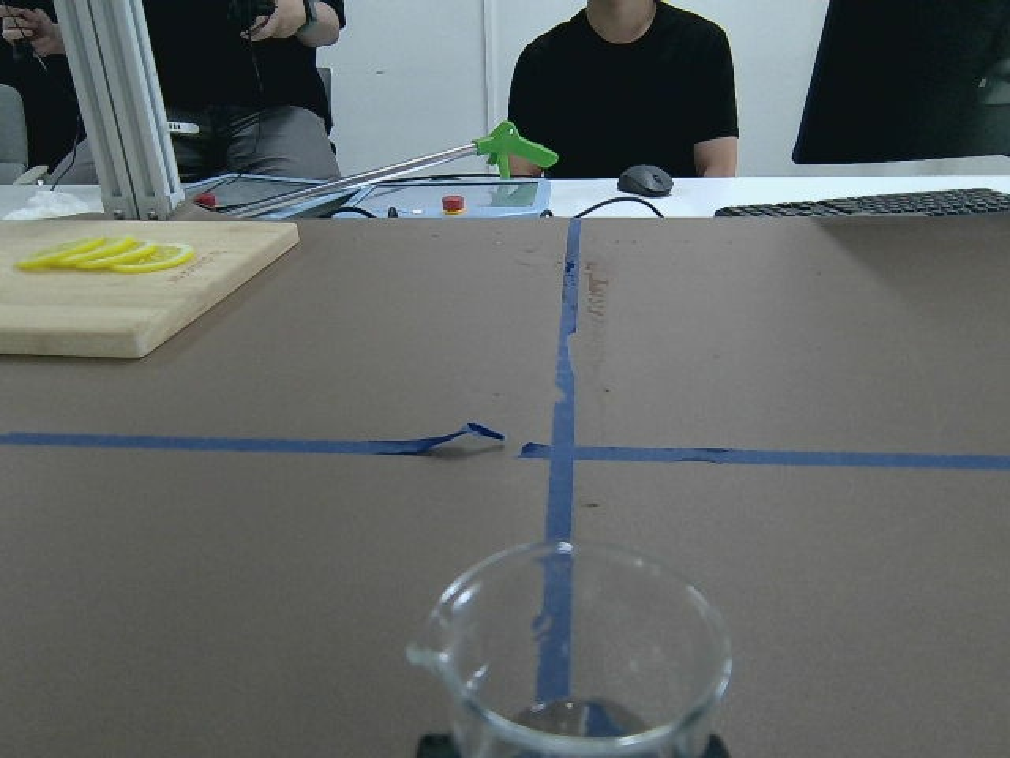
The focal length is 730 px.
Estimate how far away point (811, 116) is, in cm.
66.9
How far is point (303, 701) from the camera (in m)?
0.20
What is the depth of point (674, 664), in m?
0.20
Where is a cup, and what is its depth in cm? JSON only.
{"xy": [572, 645], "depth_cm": 21.6}
